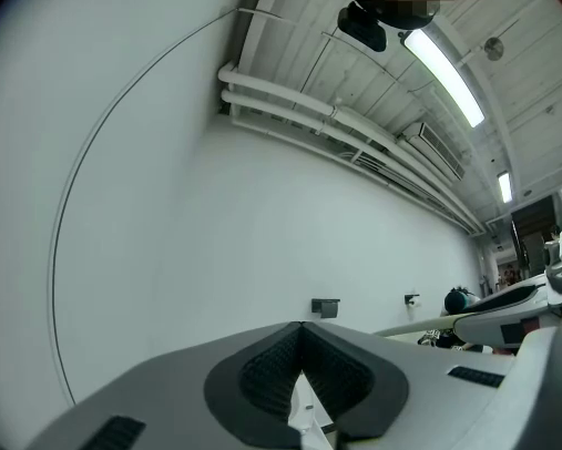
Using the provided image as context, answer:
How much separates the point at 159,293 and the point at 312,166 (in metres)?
1.608

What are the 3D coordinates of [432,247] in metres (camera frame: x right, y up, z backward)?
(2.274, -0.306, -1.893)

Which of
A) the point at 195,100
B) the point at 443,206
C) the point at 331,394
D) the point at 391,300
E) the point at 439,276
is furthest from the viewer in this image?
the point at 443,206

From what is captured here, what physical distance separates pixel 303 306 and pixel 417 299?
130.2 cm

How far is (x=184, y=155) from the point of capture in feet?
3.527

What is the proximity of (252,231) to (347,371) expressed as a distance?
112.6 centimetres

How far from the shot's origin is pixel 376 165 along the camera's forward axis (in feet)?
6.110

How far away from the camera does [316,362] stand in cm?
7.9

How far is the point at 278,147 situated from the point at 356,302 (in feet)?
5.151

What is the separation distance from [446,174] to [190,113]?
3.073 m

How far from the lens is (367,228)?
153.8cm

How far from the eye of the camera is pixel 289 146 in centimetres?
163.6

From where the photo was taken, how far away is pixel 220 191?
1201 mm

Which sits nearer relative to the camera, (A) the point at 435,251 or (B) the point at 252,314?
(B) the point at 252,314

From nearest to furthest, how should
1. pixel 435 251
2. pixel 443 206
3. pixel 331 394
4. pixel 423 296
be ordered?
pixel 331 394, pixel 423 296, pixel 435 251, pixel 443 206

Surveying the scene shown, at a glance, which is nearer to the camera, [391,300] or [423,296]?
[391,300]

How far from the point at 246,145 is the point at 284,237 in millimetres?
911

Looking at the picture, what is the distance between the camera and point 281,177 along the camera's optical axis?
142.9cm

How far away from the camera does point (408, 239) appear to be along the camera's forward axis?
68.06 inches

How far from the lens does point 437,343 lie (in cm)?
85.5

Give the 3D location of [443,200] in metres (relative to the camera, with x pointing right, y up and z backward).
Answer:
(2.672, 0.486, -2.010)

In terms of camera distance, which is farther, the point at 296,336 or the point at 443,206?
the point at 443,206

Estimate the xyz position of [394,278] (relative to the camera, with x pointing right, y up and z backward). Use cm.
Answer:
(114.0, -54.0, -140.3)
